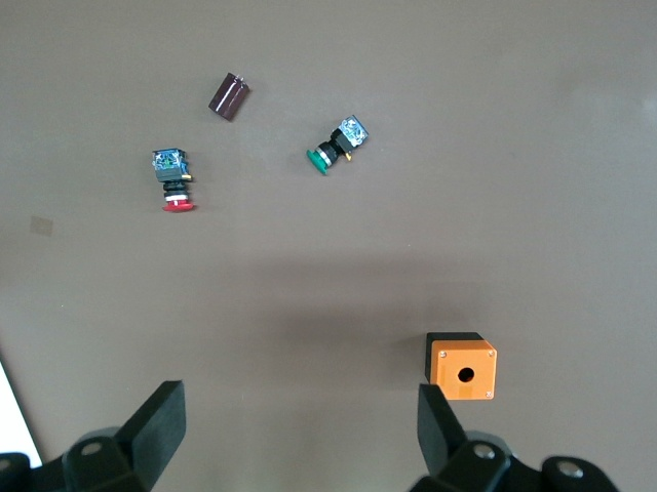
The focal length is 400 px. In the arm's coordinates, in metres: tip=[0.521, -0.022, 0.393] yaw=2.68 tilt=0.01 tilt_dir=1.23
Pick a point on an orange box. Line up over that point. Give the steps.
Orange box: pixel (462, 361)
Where the gripper would land: (320, 253)
Error right in the picture ≈ 0.185 m
Error up in the picture ≈ -0.137 m
Picture right, in the arm's axes = (cos(yaw), sin(yaw)) = (cos(2.68), sin(2.68)) = (-0.895, 0.445)
Picture up, in the arm's axes = (-sin(yaw), cos(yaw)) = (-0.445, -0.895)
Move = error right * picture right + error up * picture up = 0.185 * (-0.895, 0.445) + (-0.137) * (-0.445, -0.895) = (-0.105, 0.205) m
New position = tip + move = (0.521, -0.022) + (-0.105, 0.205) = (0.416, 0.183) m
Distance to move = sqrt((-0.105)^2 + 0.205^2) = 0.230 m
Lined up already (within 0.02 m)? 0.230 >= 0.02, so no
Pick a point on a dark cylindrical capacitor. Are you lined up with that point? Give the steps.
Dark cylindrical capacitor: pixel (233, 89)
Where the gripper would land: (320, 253)
Error right in the picture ≈ -0.106 m
Error up in the picture ≈ 0.215 m
Picture right, in the arm's axes = (cos(yaw), sin(yaw)) = (cos(2.68), sin(2.68)) = (-0.895, 0.445)
Picture up, in the arm's axes = (-sin(yaw), cos(yaw)) = (-0.445, -0.895)
Move = error right * picture right + error up * picture up = -0.106 * (-0.895, 0.445) + 0.215 * (-0.445, -0.895) = (-0.001, -0.240) m
New position = tip + move = (0.521, -0.022) + (-0.001, -0.240) = (0.520, -0.262) m
Distance to move = sqrt((-0.001)^2 + (-0.240)^2) = 0.240 m
Lined up (within 0.02 m)? 0.240 >= 0.02, so no
